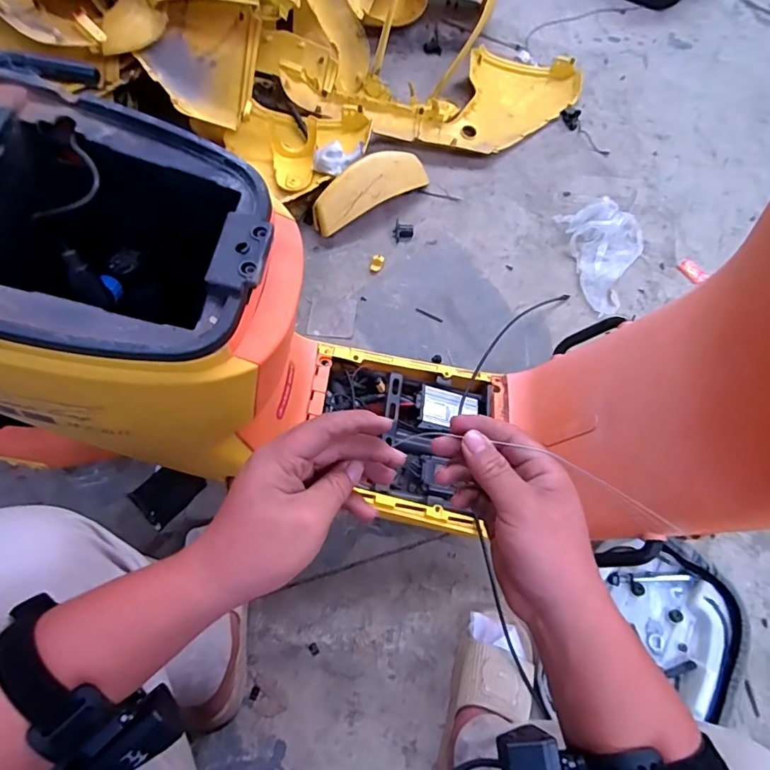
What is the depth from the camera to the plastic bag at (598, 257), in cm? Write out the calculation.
Edge pixels: (577, 211), (616, 312)
Physical span across the line of sight ≈ 25.3 cm
Span in the image = √((616 − 577)² + (312 − 211)²) = 108 px
Focal length ≈ 490 px
Depth = focal length × physical span / span in the image = 490 × 25.3 / 108 = 114.8 cm
